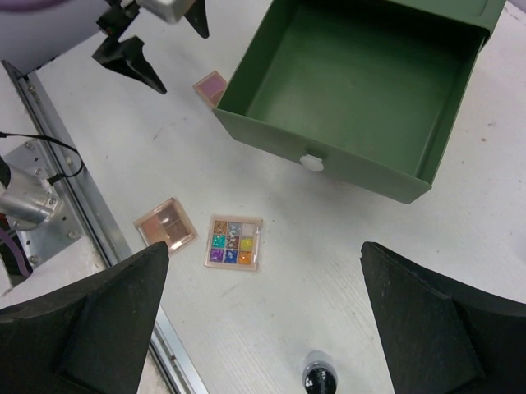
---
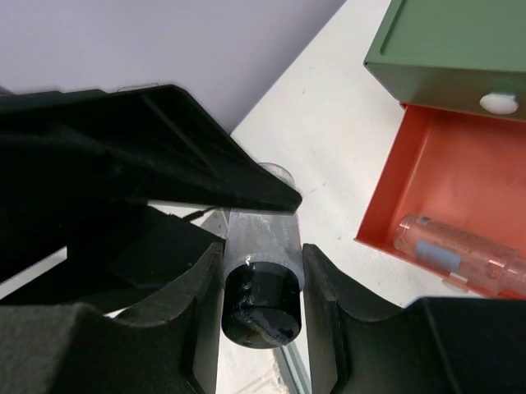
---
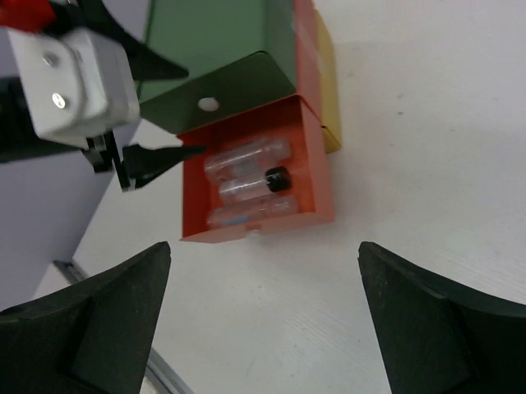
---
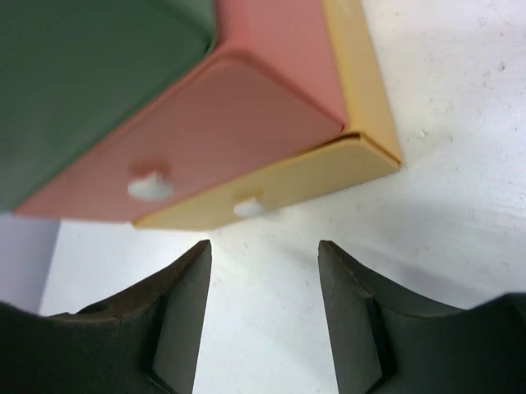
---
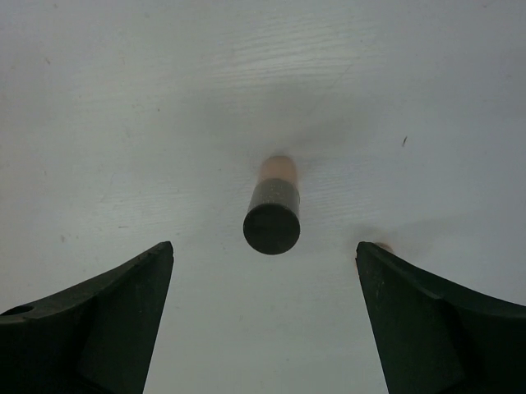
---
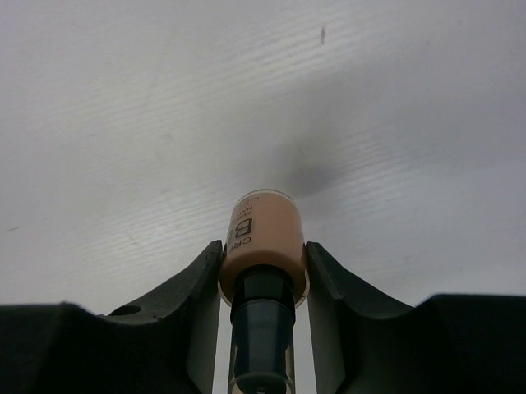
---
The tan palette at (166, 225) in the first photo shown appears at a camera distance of 45 centimeters.
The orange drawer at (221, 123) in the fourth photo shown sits 12 centimeters from the camera.
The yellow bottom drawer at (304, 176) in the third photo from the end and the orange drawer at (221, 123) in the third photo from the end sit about 7 centimeters from each other.
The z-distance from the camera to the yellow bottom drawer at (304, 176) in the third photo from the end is 18 centimeters.
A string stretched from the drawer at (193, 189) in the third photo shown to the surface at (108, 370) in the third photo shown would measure 36 centimeters.
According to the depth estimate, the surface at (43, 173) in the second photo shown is 9 centimeters from the camera.
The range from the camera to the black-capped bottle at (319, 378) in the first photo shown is 30 centimeters.
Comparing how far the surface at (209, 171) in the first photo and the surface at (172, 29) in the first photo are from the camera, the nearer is the surface at (209, 171) in the first photo.
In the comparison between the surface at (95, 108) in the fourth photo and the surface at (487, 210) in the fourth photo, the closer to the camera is the surface at (95, 108) in the fourth photo.
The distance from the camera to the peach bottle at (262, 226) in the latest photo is 13 centimeters.
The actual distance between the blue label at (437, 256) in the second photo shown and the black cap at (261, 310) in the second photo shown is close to 24 centimeters.
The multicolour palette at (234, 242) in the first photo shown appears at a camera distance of 43 centimeters.
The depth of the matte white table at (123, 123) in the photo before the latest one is 27 centimeters.
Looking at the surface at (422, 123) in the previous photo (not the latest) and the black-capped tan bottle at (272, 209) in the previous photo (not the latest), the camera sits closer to the black-capped tan bottle at (272, 209) in the previous photo (not the latest).
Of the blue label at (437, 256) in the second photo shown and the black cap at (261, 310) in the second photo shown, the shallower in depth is the black cap.
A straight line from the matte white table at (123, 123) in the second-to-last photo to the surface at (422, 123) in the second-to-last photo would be 24 centimeters long.
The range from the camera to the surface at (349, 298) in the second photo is 8 centimeters.
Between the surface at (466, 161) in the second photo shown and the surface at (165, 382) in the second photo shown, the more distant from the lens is the surface at (466, 161) in the second photo shown.
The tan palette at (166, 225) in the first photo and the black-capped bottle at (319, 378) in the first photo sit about 28 centimeters from each other.
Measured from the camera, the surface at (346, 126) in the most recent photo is 18 centimeters away.
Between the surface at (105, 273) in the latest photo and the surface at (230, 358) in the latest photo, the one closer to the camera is the surface at (230, 358) in the latest photo.
